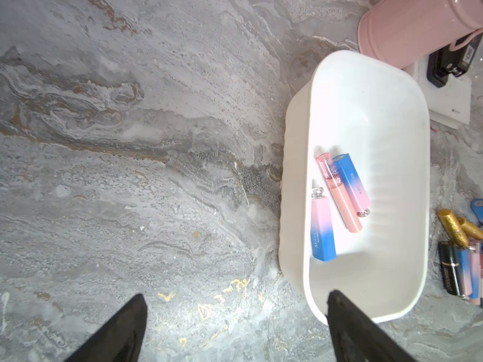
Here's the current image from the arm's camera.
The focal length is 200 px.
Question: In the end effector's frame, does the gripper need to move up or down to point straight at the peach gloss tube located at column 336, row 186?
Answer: In the tool frame, the vertical direction toward the peach gloss tube located at column 336, row 186 is down.

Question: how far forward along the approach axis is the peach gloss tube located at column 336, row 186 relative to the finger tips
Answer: The peach gloss tube located at column 336, row 186 is 6.2 inches ahead.

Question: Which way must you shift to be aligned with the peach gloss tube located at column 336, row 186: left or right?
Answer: Pretty sure it's right.

